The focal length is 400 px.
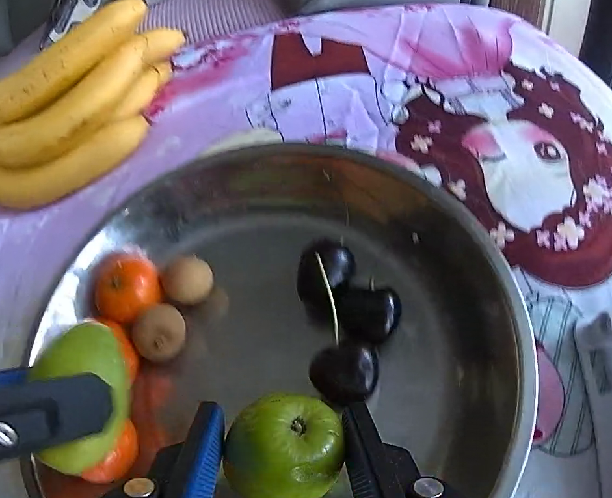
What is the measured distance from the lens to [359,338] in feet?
0.536

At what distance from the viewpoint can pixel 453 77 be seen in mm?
276

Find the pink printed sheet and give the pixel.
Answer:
[335, 62]

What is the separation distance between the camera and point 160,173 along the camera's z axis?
0.258m

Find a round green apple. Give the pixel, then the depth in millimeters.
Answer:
(284,450), 95 millimeters

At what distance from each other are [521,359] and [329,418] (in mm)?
79

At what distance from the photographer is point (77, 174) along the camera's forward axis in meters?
0.270

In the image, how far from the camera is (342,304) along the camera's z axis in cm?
16.9

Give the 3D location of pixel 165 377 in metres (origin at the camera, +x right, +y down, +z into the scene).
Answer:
(-0.069, 0.062, 0.179)

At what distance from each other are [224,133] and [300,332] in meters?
0.162

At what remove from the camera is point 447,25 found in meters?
0.331

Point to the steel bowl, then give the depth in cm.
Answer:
(499, 263), 15.1 cm

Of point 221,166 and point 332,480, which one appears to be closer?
point 332,480

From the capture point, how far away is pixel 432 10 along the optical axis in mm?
363

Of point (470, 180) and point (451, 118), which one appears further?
point (451, 118)

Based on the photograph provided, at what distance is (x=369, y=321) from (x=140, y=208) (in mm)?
138

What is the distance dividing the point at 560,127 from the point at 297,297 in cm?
21.8

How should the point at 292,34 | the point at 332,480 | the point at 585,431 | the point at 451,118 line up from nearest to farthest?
1. the point at 332,480
2. the point at 585,431
3. the point at 451,118
4. the point at 292,34

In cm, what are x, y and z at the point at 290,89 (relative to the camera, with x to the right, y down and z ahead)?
(-1.1, -12.6, 29.6)

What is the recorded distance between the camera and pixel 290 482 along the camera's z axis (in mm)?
93

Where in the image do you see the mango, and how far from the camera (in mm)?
[82,355], 111 mm
